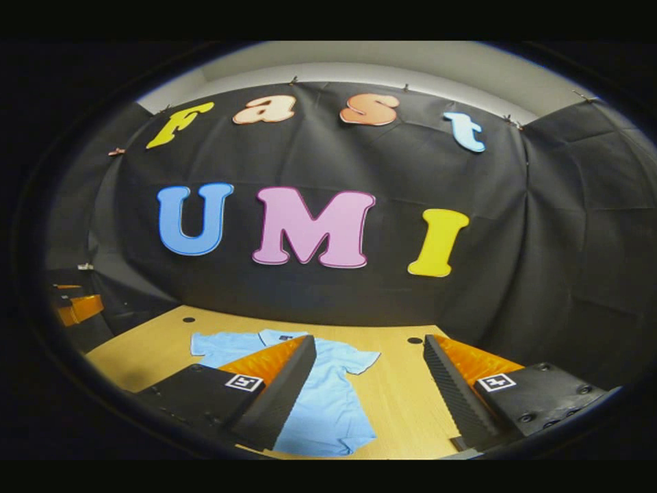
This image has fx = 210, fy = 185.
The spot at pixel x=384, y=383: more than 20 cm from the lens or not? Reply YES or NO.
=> YES
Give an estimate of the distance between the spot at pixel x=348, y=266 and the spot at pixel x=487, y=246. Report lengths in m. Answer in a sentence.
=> The vector from the spot at pixel x=348, y=266 to the spot at pixel x=487, y=246 has a length of 0.544 m.
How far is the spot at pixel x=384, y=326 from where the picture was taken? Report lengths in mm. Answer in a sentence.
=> From the viewpoint of this photo, the spot at pixel x=384, y=326 is 755 mm away.
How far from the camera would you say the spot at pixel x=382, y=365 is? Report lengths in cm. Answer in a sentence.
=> The spot at pixel x=382, y=365 sits 49.7 cm from the camera.
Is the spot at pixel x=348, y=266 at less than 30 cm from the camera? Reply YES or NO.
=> NO
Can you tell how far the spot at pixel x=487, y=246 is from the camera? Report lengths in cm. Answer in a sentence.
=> The estimated depth of the spot at pixel x=487, y=246 from the camera is 61.8 cm.
